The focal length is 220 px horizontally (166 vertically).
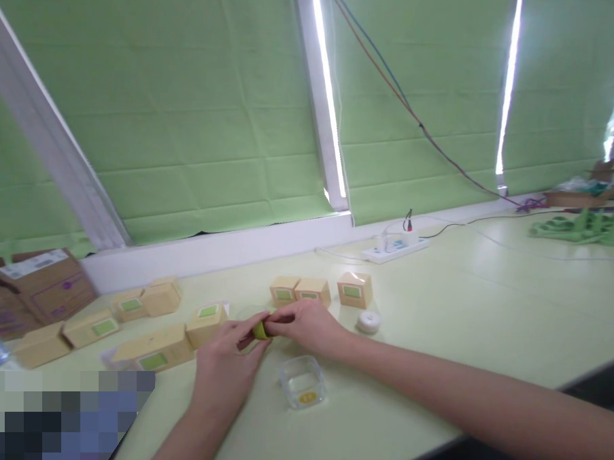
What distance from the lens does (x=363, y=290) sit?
39.8 cm

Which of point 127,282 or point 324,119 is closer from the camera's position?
point 127,282

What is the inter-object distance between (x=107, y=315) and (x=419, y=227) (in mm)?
821

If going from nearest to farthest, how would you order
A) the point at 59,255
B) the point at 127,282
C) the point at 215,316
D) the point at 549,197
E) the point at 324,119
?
1. the point at 215,316
2. the point at 59,255
3. the point at 127,282
4. the point at 324,119
5. the point at 549,197

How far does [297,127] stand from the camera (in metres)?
0.759

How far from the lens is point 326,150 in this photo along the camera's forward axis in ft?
2.601

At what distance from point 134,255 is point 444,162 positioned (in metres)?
1.179

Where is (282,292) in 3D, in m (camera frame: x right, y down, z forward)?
(-0.048, 0.160, 0.427)

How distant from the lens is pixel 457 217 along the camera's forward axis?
859 mm

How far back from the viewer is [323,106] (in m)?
0.739

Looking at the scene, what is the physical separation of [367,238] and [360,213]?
129 millimetres

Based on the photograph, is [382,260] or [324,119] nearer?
[382,260]

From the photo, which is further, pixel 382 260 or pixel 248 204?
pixel 248 204

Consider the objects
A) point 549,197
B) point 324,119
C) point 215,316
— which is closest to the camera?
point 215,316

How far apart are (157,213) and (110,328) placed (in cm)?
48.5

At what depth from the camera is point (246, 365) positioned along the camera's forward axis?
25.9cm

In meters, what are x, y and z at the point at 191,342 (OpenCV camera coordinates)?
(-0.187, 0.241, 0.353)

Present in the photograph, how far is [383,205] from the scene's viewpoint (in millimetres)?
805

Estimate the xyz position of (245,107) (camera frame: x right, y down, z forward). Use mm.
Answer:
(-195, -511, 698)

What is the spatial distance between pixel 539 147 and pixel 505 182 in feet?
0.653

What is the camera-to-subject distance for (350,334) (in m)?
0.281

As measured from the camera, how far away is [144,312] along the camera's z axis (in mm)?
481

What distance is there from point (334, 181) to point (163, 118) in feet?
1.937
